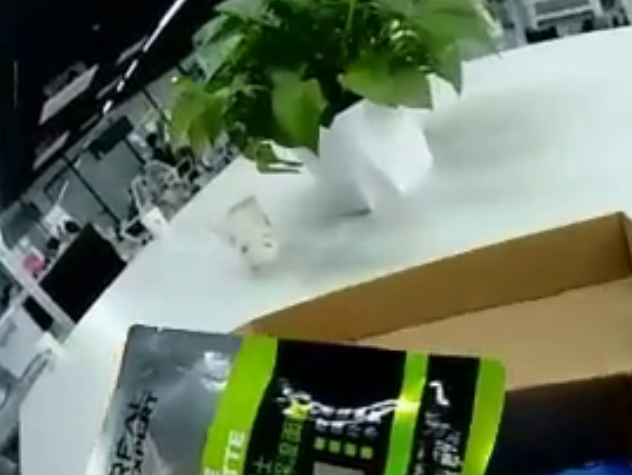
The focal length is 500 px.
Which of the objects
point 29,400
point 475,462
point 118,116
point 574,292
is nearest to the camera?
point 475,462

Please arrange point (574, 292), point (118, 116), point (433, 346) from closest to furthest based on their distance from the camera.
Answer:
1. point (574, 292)
2. point (433, 346)
3. point (118, 116)

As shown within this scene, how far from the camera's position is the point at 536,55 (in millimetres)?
814

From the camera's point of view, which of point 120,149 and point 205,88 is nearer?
point 205,88

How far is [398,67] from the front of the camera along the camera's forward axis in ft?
1.597

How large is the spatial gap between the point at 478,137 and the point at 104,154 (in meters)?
6.365

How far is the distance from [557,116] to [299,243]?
364 millimetres

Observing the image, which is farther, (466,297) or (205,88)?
(205,88)

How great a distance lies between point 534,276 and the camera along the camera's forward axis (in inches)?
11.11

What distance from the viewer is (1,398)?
177.9 centimetres

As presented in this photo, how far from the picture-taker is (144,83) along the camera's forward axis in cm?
622.1

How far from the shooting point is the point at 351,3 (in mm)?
477

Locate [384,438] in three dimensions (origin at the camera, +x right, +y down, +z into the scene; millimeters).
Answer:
(18, 56, 129)

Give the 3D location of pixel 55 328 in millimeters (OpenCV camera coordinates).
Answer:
(-1117, 309, 1876)

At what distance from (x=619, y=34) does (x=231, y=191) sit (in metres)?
0.986

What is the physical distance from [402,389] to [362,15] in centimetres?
44.9

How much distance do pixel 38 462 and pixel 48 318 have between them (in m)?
1.475

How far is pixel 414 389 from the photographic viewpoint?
0.133 m

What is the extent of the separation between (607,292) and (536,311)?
0.045m

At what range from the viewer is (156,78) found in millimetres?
6272

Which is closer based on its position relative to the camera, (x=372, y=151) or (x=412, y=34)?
(x=412, y=34)

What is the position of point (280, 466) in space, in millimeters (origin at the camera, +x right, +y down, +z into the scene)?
(-13, 69, 140)

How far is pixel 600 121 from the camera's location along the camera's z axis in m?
0.470
